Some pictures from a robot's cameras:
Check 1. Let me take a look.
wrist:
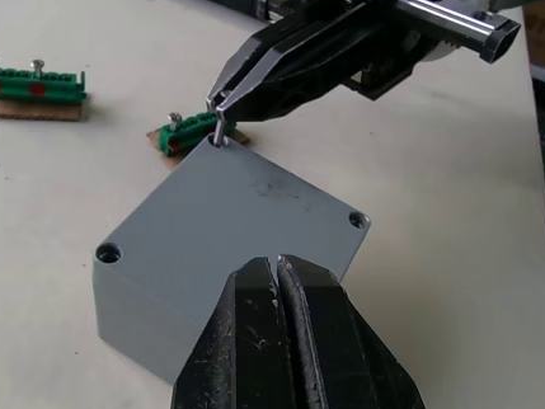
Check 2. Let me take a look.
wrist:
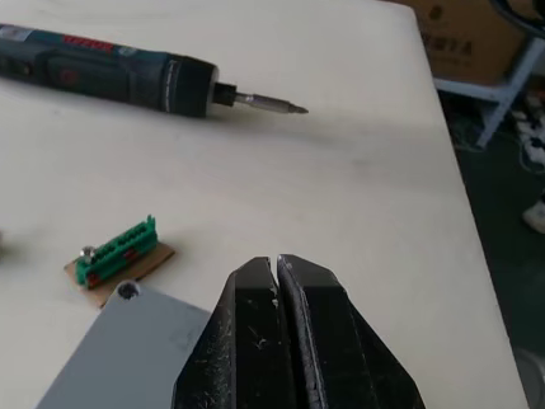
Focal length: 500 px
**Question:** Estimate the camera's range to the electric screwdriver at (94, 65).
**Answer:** 327 millimeters

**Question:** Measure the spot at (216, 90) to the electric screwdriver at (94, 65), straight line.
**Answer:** 83 millimeters

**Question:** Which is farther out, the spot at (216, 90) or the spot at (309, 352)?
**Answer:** The spot at (216, 90)

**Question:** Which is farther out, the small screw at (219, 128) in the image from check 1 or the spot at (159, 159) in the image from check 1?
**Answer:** The spot at (159, 159) in the image from check 1

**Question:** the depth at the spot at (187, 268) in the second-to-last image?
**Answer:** 155 millimeters

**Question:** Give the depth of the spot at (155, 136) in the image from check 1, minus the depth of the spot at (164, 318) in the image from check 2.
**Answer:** 94 millimeters

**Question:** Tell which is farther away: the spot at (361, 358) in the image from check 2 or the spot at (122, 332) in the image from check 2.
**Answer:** The spot at (122, 332) in the image from check 2

